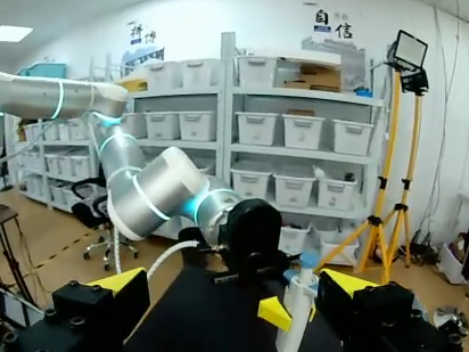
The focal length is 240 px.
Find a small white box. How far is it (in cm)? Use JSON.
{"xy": [256, 127], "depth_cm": 164.0}
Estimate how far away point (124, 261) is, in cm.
182.0
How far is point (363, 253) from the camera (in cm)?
163.1
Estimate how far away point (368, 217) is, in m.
1.532
